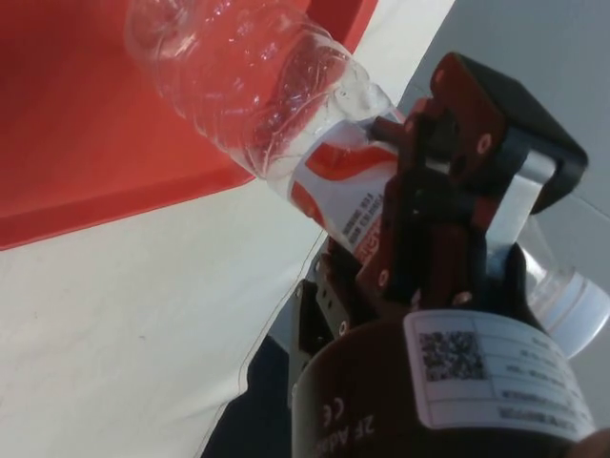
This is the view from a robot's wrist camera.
40 cm — is the bottle located at (248, 85) closer than that to the camera?
Yes
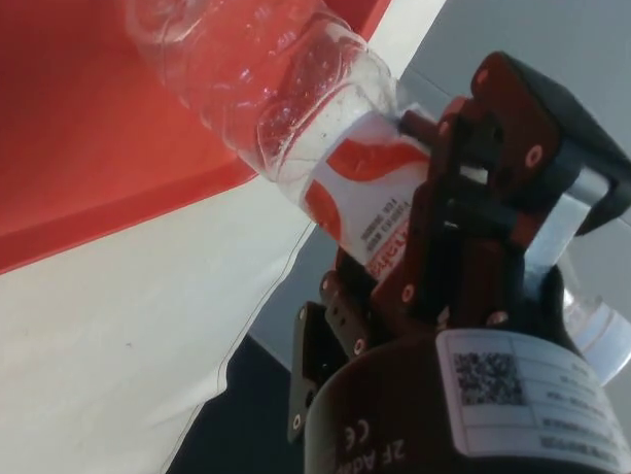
60 cm — is the surface at (287, 27) closer than that to the camera?
Yes
